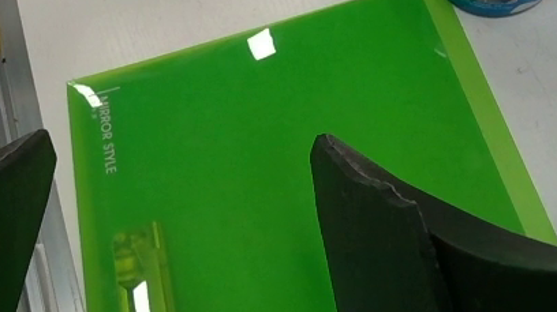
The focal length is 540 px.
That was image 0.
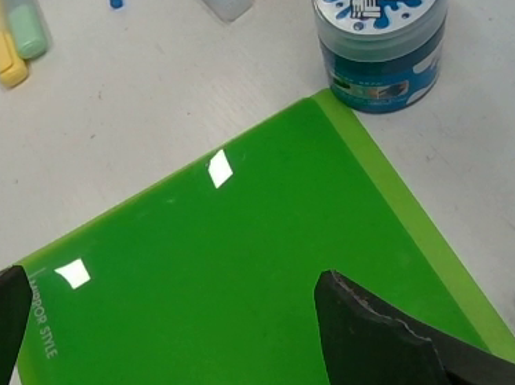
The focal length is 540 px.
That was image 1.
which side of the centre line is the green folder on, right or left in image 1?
Left.

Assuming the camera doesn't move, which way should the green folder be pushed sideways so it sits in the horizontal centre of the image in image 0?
Right.

